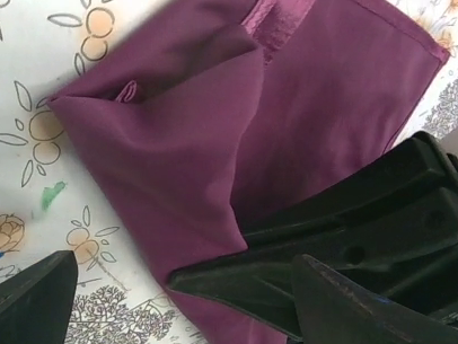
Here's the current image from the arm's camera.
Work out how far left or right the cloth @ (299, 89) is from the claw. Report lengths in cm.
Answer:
About 5.5 cm to the right, I think.
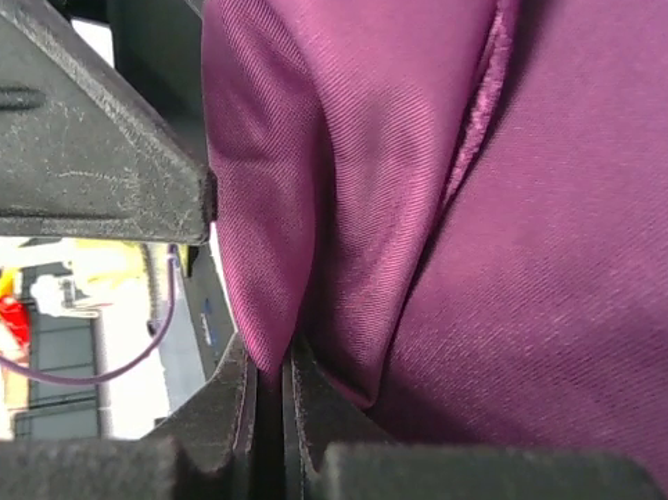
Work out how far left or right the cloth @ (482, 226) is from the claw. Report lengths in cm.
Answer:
About 3.8 cm to the right, I think.
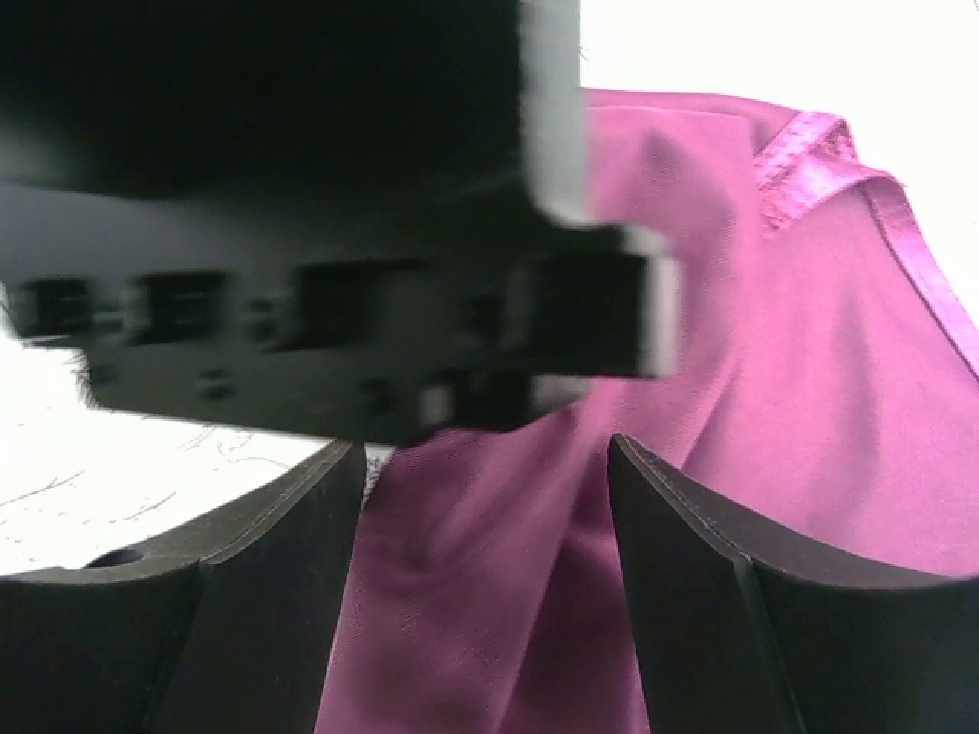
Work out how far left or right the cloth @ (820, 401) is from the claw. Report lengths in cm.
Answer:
About 9.2 cm to the right, I think.
